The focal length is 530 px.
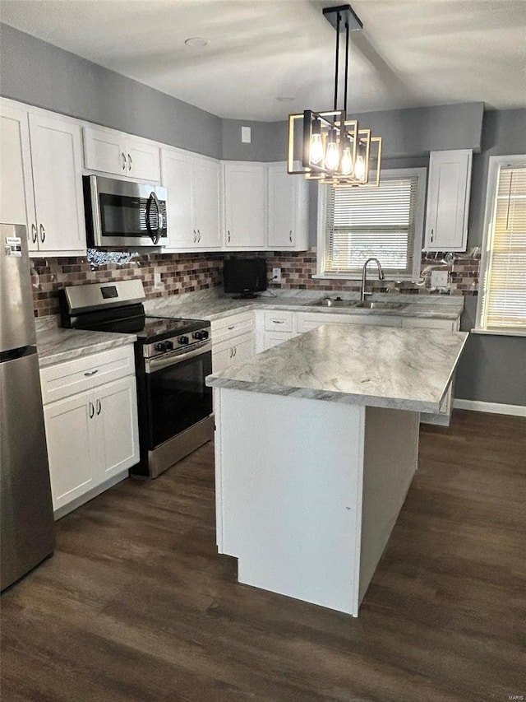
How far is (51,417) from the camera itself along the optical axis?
8.78 ft

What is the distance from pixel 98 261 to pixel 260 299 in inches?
67.8

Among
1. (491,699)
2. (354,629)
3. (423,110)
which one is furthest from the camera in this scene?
(423,110)

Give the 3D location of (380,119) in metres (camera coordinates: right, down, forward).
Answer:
(0.96, -1.88, 4.36)

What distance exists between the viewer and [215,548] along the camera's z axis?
2.61m

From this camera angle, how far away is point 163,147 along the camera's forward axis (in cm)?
384

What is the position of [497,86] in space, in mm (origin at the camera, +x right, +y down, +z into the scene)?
(1563, -1763, 3561)

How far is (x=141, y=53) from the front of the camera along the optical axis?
9.79 ft

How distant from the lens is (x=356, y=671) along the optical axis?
186 cm

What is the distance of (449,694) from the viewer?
1.76 meters

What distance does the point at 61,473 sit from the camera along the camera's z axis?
2.76 m

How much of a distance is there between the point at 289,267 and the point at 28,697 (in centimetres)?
407

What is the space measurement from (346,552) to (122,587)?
990mm

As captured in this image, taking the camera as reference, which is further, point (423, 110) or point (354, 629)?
point (423, 110)

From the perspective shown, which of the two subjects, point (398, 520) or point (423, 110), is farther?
point (423, 110)

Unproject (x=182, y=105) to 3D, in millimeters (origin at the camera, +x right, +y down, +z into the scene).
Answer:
(-608, -1840, 4016)

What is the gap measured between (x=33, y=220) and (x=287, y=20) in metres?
1.62

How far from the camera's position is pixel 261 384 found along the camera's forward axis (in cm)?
208

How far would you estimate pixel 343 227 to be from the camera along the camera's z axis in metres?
4.95

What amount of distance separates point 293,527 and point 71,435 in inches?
51.8

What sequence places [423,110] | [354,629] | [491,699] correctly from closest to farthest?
[491,699] < [354,629] < [423,110]

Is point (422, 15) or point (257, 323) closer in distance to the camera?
point (422, 15)

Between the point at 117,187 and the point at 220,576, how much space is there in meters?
2.34
